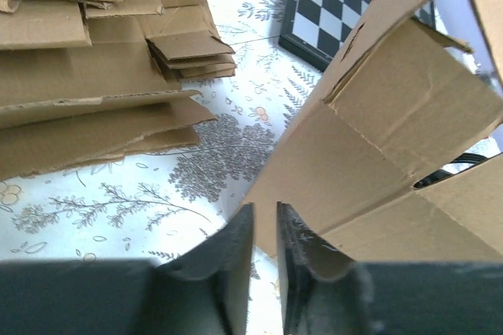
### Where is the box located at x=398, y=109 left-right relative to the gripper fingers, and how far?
6.1 cm to the right

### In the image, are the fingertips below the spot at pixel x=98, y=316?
no

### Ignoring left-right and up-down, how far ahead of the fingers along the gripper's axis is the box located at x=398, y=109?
about 2.9 cm

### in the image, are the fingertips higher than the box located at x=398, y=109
no

